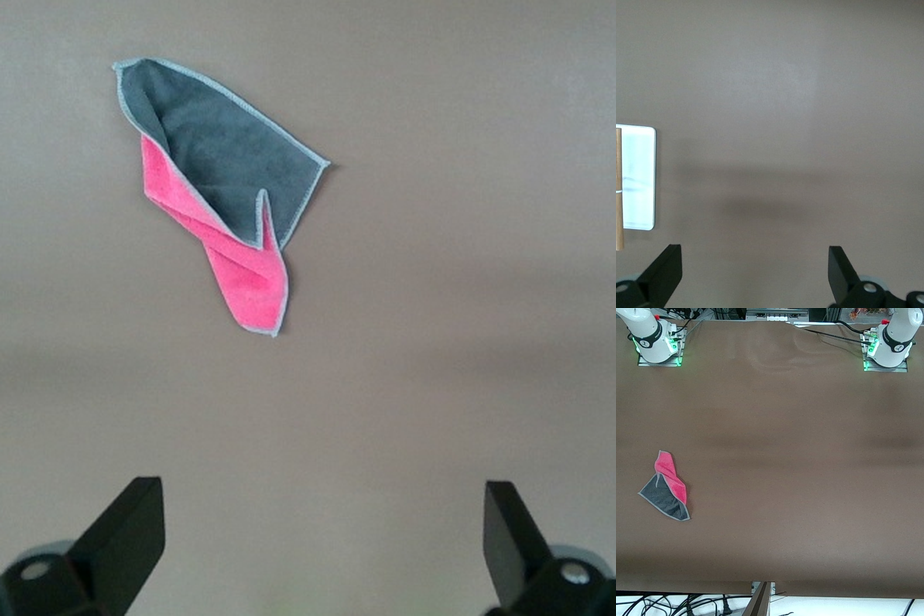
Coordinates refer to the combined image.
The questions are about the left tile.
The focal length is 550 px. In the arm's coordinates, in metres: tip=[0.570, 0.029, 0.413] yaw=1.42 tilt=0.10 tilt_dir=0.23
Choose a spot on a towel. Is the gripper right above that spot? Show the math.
Towel: pixel (223, 185)
Going straight down, the gripper lands at: (335, 267)
Offset right in the image ≈ -0.109 m
Offset up in the image ≈ 0.086 m
Image right, in the arm's axes = (cos(yaw), sin(yaw)) = (cos(1.42), sin(1.42)) = (0.150, 0.989)
Image up, in the arm's axes = (-sin(yaw), cos(yaw)) = (-0.989, 0.150)
Move = offset right · image right + offset up · image up = -0.109 · (0.150, 0.989) + 0.086 · (-0.989, 0.150) = (-0.101, -0.095) m
Target = tip + move = (0.570, 0.029) + (-0.101, -0.095) = (0.469, -0.066) m
Distance to move = √((-0.101)² + (-0.095)²) = 0.139 m
Lined up (within 0.02 m)? 0.139 ≥ 0.02, so no
